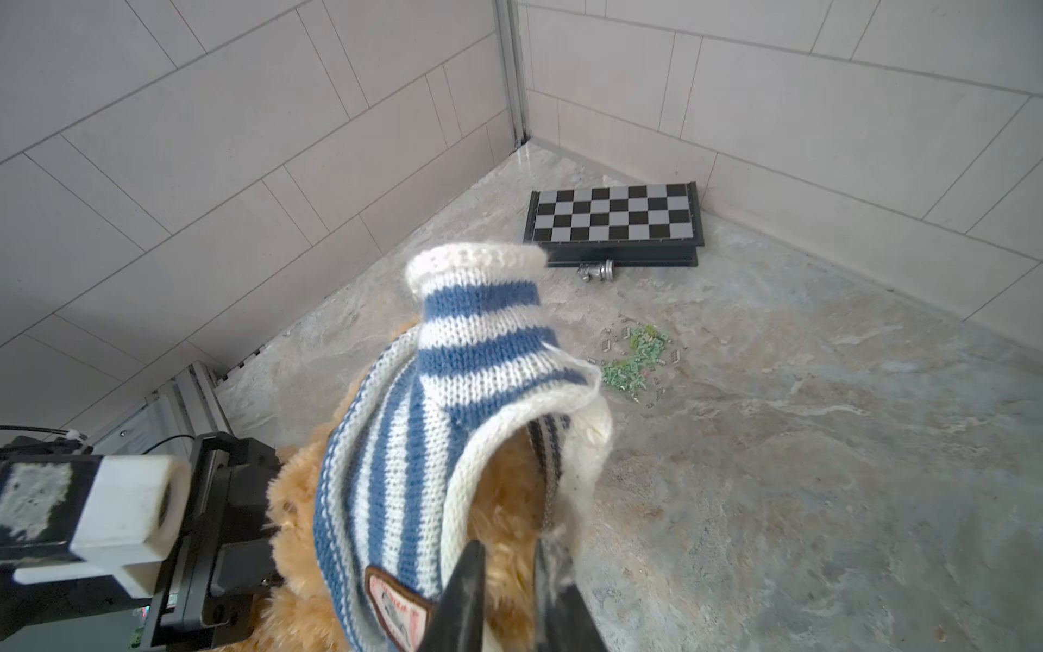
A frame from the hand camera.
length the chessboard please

It's 248mm long.

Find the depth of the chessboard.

Around 526mm.

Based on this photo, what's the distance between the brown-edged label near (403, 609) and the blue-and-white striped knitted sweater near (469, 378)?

That's roughly 65mm.

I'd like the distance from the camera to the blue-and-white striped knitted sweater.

It's roughly 104mm from the lens.

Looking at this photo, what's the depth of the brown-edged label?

Around 106mm.

